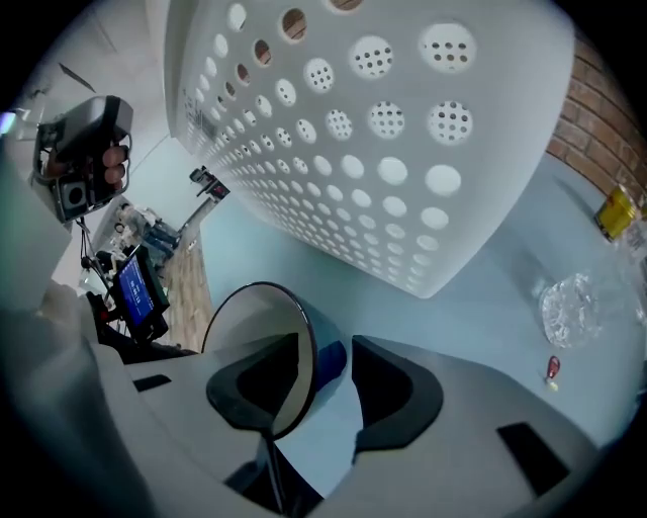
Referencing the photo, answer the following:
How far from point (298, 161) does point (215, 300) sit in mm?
288

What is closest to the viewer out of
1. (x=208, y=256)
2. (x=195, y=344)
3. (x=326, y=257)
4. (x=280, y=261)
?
(x=326, y=257)

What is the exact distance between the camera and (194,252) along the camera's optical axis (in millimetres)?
1959

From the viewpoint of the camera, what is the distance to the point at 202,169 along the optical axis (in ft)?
8.653

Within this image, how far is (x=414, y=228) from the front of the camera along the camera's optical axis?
0.216 ft

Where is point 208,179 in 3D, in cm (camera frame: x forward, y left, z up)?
(270.2, 254.0, 178.5)

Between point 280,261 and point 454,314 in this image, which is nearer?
point 454,314

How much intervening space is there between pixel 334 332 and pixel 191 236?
3374mm

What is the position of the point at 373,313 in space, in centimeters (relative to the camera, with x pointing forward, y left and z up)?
(14.2, -5.0, -5.3)

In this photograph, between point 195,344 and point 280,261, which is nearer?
point 280,261

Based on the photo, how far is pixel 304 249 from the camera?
21.9 cm

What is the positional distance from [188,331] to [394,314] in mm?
1987

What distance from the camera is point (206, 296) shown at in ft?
4.393

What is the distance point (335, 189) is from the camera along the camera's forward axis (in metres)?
0.079

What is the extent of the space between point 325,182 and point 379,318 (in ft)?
0.418

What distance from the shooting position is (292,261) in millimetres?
217

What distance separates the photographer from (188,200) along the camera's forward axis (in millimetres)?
2575

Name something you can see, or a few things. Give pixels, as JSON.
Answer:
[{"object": "basket", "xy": [404, 152]}]
